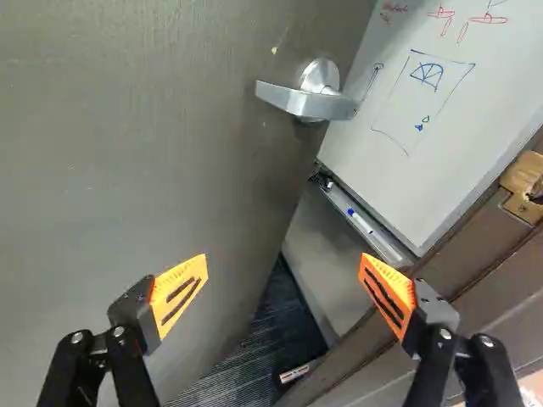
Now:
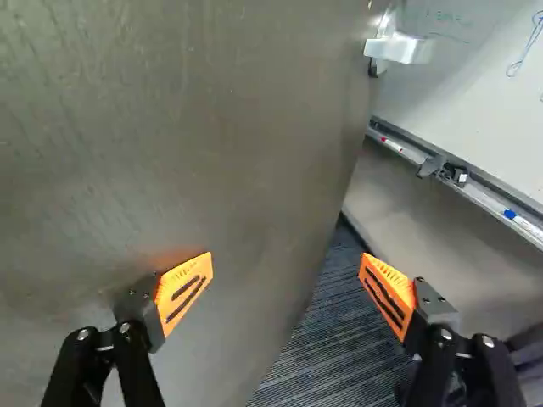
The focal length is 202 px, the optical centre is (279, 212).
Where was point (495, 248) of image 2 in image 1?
[356, 245]
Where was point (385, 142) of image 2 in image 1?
hidden
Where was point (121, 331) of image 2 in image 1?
on the gripper
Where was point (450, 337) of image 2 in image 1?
on the gripper
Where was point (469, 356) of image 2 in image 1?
on the gripper
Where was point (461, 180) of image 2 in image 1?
[328, 186]
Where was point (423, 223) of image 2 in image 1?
[317, 225]
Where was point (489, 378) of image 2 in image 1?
on the gripper
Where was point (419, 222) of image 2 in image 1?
[315, 225]
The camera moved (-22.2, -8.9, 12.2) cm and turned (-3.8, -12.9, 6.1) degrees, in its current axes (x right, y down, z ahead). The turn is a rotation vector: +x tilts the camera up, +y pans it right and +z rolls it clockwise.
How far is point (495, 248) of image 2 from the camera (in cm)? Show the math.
Same point in image 1: (356, 245)
Lens distortion: too large to triangulate
Depth by eye: about 71.6 cm
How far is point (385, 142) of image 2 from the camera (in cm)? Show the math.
Same point in image 1: hidden, so can't triangulate
Depth by eye: about 88.7 cm
